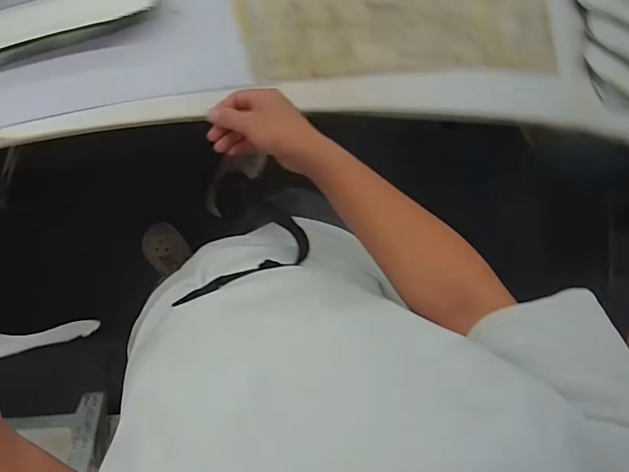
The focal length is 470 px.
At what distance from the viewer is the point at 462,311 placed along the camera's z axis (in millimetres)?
387

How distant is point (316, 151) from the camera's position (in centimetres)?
46.3

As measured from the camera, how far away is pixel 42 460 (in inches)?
12.95

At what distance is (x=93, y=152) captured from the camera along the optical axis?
2.191 m

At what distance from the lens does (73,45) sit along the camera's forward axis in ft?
1.556

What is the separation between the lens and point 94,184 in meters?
2.192

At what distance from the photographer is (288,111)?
485 mm

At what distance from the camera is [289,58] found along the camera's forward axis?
0.576m

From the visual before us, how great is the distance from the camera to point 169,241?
120.6cm
